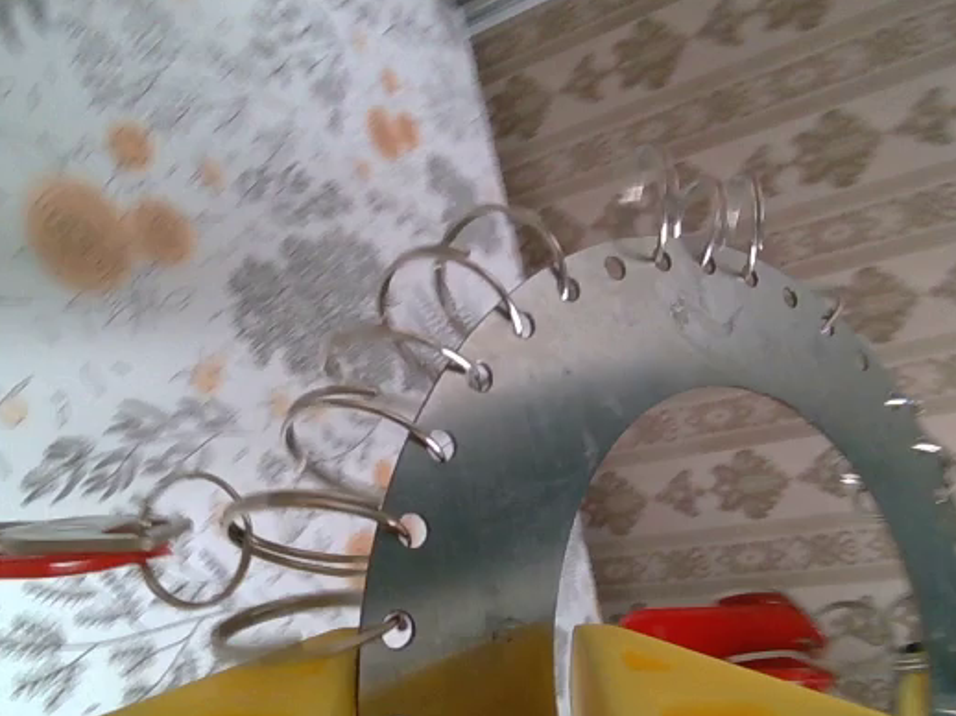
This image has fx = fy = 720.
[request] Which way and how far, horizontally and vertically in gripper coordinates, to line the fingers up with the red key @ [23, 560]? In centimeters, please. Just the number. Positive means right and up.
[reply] -14.9, -8.2
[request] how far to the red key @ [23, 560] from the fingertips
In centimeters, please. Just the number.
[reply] 20.9
